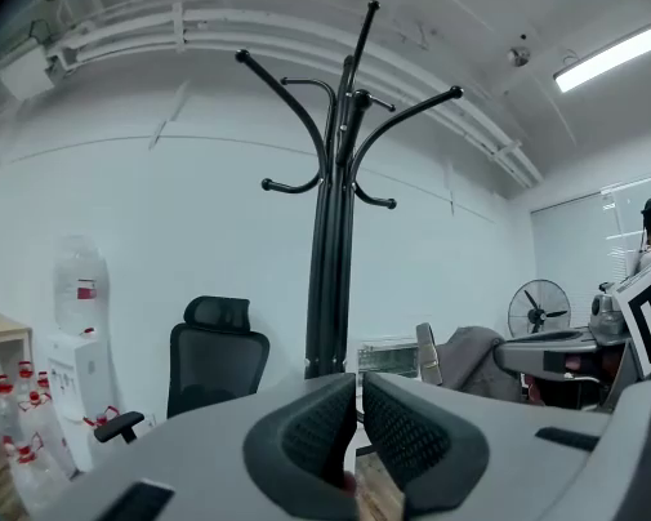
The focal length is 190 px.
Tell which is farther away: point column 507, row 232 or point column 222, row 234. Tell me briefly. Point column 507, row 232, by depth.
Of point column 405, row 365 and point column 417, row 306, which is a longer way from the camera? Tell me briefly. Point column 417, row 306.
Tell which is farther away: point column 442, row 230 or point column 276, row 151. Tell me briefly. Point column 442, row 230.
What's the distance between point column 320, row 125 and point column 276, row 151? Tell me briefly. Somewhere around 1.5 feet.
